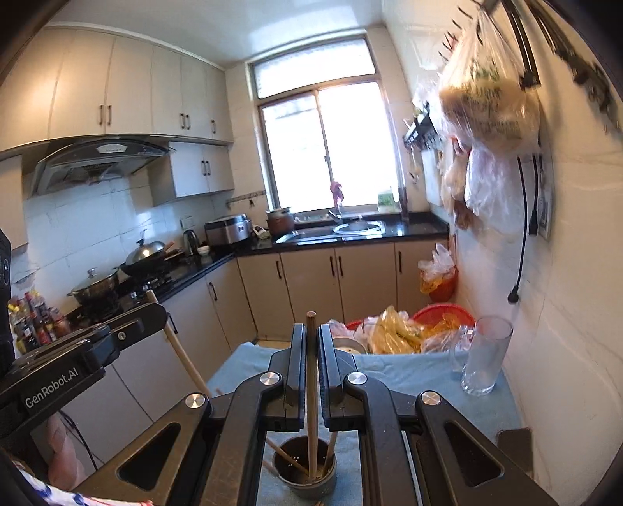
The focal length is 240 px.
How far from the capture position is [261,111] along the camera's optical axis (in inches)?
73.05

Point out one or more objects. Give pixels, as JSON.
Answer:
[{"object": "tall clear glass", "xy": [485, 356]}]

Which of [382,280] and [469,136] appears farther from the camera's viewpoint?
[382,280]

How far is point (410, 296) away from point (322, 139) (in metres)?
1.432

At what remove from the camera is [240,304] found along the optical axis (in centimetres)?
171.0

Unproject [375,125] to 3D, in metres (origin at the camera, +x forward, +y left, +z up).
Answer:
(1.650, -0.557, 1.173)

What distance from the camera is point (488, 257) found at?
0.682 metres

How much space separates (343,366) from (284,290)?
62.57 inches

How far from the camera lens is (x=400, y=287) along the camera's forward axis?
140.8cm

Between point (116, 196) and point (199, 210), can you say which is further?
point (199, 210)

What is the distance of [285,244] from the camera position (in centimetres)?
158.3

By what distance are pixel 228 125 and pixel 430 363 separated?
227.2cm

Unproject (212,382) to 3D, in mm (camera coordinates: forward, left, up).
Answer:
(522, 240, -288)

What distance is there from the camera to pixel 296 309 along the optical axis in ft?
5.569

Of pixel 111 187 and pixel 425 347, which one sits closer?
pixel 425 347

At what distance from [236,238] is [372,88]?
5.474ft

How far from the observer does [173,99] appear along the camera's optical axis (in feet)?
3.794

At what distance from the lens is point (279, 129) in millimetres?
1904
